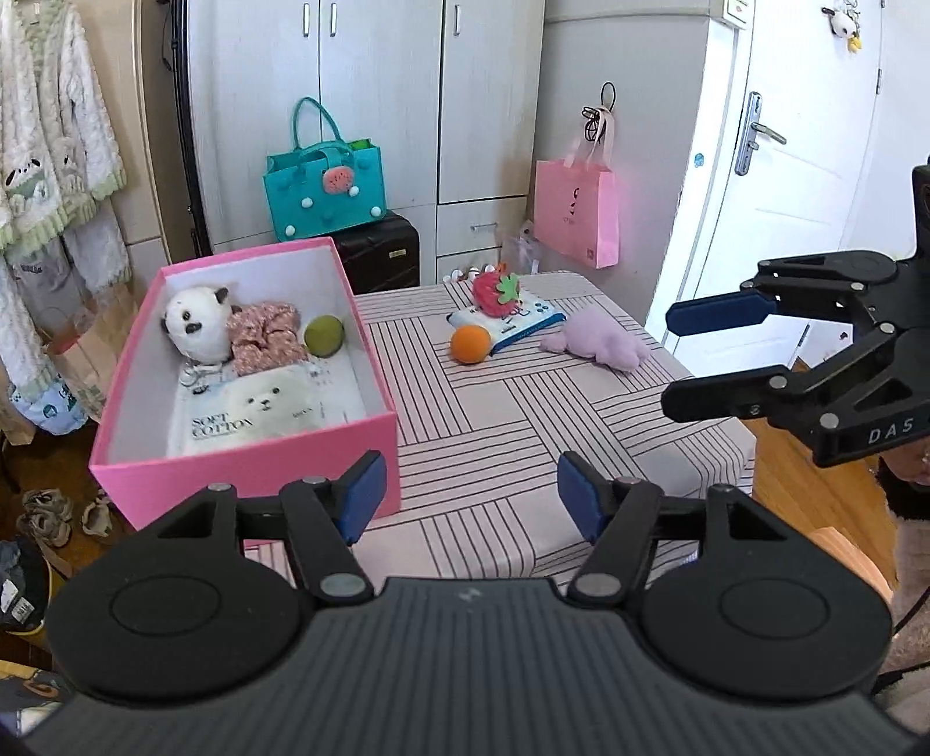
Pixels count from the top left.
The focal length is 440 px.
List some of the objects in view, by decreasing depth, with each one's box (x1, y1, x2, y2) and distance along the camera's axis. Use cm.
- pink paper bag: [534, 108, 620, 268], 110.3 cm
- black suitcase: [331, 212, 420, 294], 108.0 cm
- teal felt handbag: [264, 97, 385, 241], 93.4 cm
- blue wipes package: [447, 289, 566, 355], 52.6 cm
- red strawberry toy: [472, 271, 519, 318], 50.9 cm
- purple plush toy: [541, 305, 650, 372], 47.3 cm
- orange fruit: [450, 324, 492, 365], 44.8 cm
- green ball: [304, 315, 345, 358], 43.8 cm
- pink scrunchie: [227, 303, 308, 376], 41.9 cm
- white panda plush toy: [162, 286, 239, 365], 36.5 cm
- pink box: [90, 238, 400, 529], 23.4 cm

